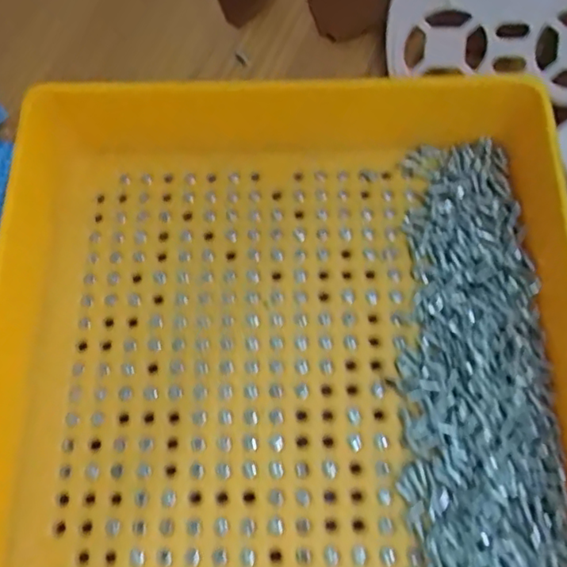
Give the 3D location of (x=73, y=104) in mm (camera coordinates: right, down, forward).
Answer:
(-60, -51, 170)

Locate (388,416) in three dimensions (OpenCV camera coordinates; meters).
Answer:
(0.029, 0.036, 0.157)

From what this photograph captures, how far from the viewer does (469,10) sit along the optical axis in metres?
0.22

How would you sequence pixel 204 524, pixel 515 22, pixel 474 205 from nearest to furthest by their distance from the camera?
pixel 204 524, pixel 474 205, pixel 515 22

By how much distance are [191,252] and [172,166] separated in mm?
31

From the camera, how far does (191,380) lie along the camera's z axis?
0.536 ft

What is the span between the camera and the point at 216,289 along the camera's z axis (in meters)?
0.17

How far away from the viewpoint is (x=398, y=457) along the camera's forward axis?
152 mm

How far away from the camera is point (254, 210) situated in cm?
18.4

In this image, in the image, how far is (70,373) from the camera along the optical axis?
16.6 cm

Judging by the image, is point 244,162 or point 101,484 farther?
point 244,162

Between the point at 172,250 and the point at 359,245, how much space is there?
0.06 meters

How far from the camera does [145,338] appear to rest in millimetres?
169

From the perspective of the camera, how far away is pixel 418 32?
0.730ft

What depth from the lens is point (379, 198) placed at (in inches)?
7.24

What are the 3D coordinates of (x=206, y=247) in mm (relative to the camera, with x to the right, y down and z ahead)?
(-24, -11, 180)

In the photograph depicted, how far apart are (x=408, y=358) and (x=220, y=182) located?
8.1cm

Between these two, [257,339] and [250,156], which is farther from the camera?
[250,156]

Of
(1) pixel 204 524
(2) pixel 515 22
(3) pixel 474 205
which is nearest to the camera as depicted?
(1) pixel 204 524

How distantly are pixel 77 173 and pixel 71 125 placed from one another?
0.048 ft

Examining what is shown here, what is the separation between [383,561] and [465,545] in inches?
0.82

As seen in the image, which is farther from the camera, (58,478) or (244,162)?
(244,162)

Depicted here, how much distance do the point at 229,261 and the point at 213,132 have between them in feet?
0.13
